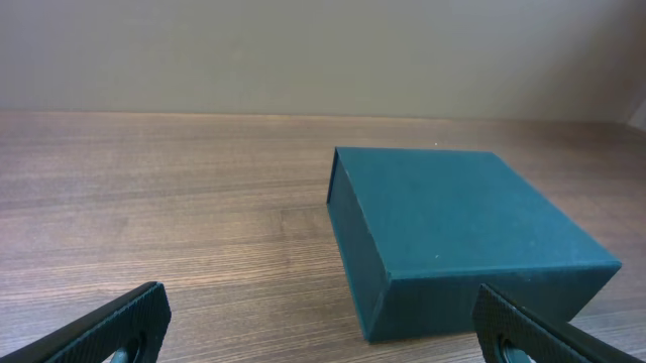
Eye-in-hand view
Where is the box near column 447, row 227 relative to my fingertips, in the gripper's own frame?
10.3 centimetres to the right, 7.9 centimetres down, 15.5 centimetres forward
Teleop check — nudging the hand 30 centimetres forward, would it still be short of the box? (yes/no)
no
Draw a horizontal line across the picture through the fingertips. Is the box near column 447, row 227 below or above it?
above
